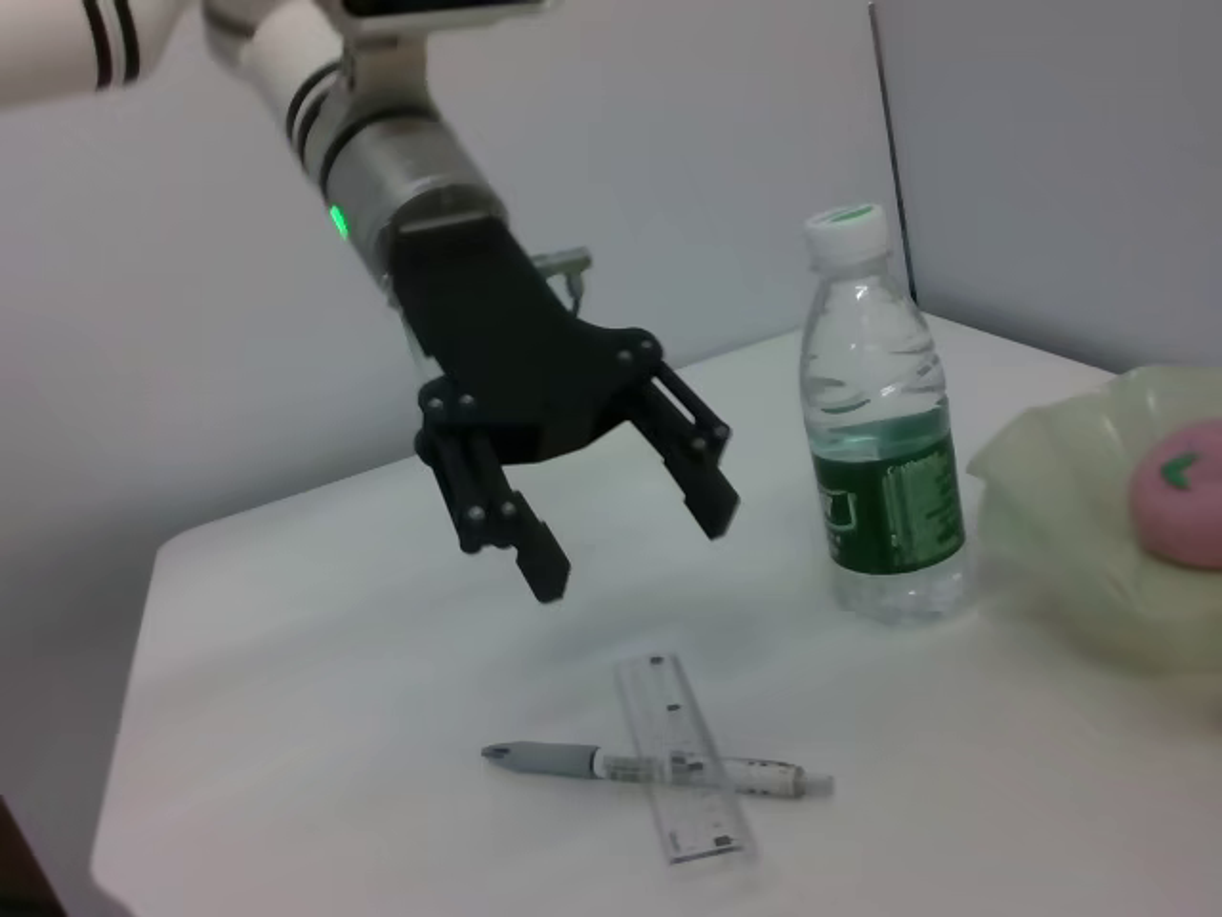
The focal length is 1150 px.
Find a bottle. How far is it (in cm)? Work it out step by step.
Location: (883, 449)
Endpoints: (847, 206), (905, 620)
Size in the image = sqrt((905 - 847)**2 + (620 - 206)**2) = 418 px
Actual size ~ 18.0 cm
Distance = focal length * actual size / size in the image = 1150 * 18.0 / 418 = 49.5 cm
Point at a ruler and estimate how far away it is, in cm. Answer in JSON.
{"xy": [684, 784], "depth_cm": 44.4}
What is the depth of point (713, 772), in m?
0.442
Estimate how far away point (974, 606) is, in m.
0.514
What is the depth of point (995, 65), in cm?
77.1
